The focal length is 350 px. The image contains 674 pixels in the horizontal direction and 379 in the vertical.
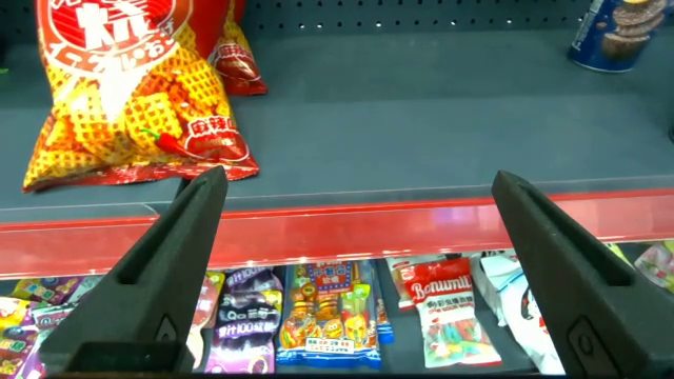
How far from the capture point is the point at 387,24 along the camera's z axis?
0.452m

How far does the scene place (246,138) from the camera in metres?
0.293

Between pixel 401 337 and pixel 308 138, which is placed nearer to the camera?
pixel 308 138

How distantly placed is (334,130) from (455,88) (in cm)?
14.3

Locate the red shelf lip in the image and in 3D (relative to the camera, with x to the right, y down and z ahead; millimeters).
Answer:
(348, 227), at (9, 23, 240)

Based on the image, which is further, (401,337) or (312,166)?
(401,337)

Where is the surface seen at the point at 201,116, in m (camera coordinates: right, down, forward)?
(-0.094, -0.055, 0.242)

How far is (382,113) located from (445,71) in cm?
11.6

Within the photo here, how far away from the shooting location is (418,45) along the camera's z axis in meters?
0.429

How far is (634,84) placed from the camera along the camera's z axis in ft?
1.169

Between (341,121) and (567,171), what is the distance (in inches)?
7.25

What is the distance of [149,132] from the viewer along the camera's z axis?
0.234 meters

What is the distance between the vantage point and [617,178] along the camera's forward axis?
0.825 ft

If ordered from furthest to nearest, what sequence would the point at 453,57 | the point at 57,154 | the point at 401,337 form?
the point at 401,337 → the point at 453,57 → the point at 57,154

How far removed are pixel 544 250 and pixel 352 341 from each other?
47.9 cm

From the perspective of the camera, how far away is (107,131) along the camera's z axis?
0.756ft

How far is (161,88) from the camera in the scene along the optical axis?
230 mm

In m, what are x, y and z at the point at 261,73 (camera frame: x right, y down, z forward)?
(-0.082, -0.134, 0.380)
